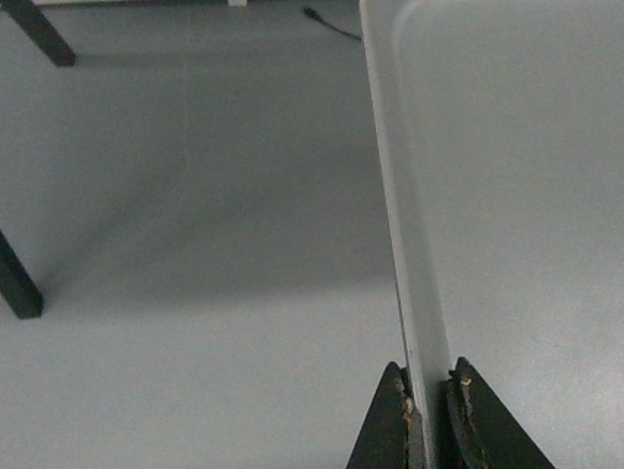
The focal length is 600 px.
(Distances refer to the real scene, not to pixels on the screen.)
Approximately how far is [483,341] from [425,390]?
2.4 centimetres

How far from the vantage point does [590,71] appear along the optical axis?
13.9 cm

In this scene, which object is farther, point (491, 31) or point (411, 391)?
point (491, 31)

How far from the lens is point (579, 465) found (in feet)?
0.31

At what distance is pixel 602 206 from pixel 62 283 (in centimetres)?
101.7

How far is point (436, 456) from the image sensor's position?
3.41 inches

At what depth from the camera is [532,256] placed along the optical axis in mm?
115

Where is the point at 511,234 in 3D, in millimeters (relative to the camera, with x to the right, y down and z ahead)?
(41, 0, 118)

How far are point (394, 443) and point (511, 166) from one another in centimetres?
7.5

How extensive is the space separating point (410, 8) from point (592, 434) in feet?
0.36

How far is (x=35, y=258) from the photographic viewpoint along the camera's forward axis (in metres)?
1.04

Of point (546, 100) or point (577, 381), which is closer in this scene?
point (577, 381)

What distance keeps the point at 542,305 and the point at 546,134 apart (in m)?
0.04

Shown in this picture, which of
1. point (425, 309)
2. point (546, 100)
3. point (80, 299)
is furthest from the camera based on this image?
point (80, 299)

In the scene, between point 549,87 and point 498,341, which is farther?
point 549,87

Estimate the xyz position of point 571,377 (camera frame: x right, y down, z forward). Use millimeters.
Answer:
(47, 26, 102)

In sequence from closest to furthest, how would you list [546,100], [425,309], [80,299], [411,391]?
[411,391] → [425,309] → [546,100] → [80,299]

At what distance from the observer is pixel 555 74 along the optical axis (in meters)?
0.14

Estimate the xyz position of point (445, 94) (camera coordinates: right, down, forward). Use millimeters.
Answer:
(32, -33, 139)

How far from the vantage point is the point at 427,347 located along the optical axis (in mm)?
102

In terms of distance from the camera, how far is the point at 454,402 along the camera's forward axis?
8.4 cm

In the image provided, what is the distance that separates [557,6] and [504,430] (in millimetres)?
119

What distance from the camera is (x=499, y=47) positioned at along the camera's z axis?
5.70 inches
